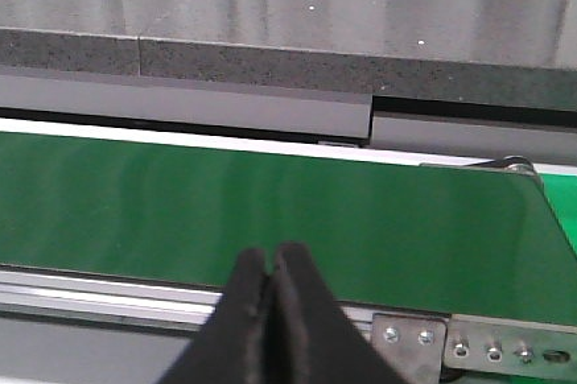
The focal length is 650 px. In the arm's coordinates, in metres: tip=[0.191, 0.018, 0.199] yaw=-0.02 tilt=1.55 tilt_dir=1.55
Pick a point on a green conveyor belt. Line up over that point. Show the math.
Green conveyor belt: at (177, 215)
Where the gripper would land: below the picture
Offset right in the picture ≈ -0.052 m
Offset up in the picture ≈ 0.231 m
Picture right, in the arm's axes = (cos(yaw), sin(yaw)) = (cos(-0.02), sin(-0.02)) = (1.000, -0.020)
Picture up, in the arm's axes = (-sin(yaw), cos(yaw)) = (0.020, 1.000)
Move = offset right * picture right + offset up * picture up = -0.052 * (1.000, -0.020) + 0.231 * (0.020, 1.000) = (-0.047, 0.232) m
New position = tip + move = (0.191, 0.018) + (-0.047, 0.232) = (0.144, 0.250) m
Distance to move = sqrt((-0.047)^2 + 0.232^2) = 0.237 m
Already lined up (within 0.02 m)? 0.237 >= 0.02, so no
